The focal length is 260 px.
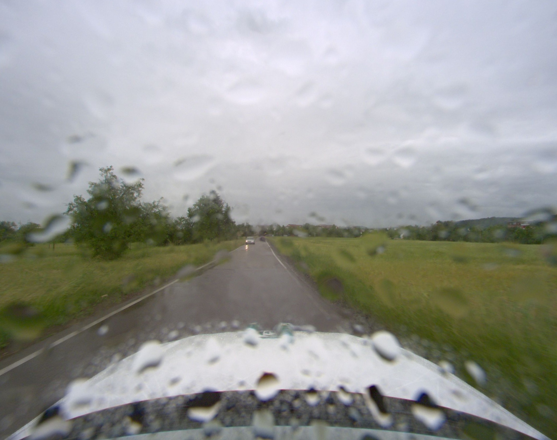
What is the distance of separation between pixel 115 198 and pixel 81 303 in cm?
1009

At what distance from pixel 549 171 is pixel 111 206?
16.1 m

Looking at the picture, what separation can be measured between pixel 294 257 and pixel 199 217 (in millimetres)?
33656

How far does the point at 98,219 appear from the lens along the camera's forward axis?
45.5ft

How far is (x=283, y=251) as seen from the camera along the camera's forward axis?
79.9 feet

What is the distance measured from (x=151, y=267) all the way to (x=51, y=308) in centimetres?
443

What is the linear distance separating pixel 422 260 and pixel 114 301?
40.7ft

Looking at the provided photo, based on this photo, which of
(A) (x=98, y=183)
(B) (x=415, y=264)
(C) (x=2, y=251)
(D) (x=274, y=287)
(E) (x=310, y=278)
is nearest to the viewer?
(D) (x=274, y=287)

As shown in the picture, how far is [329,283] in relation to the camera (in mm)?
7545

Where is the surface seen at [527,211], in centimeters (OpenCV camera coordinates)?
(231, -7, 253)

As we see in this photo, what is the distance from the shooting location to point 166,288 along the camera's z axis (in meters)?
7.85

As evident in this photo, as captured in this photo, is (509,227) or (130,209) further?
(130,209)

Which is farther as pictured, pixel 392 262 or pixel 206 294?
pixel 392 262

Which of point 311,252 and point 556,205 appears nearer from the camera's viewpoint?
point 556,205

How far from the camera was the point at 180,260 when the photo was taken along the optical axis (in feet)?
39.6

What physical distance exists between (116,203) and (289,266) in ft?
34.5

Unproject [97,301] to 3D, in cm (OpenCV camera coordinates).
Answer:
(-446, 197, 599)

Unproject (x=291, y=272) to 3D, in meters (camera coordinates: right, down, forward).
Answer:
(0.52, 2.28, 11.19)

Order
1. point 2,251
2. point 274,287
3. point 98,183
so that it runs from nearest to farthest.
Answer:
point 274,287
point 98,183
point 2,251

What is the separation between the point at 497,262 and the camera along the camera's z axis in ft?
40.0

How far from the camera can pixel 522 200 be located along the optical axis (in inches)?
101

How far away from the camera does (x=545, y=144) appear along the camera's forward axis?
251cm

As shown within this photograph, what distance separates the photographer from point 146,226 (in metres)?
15.3
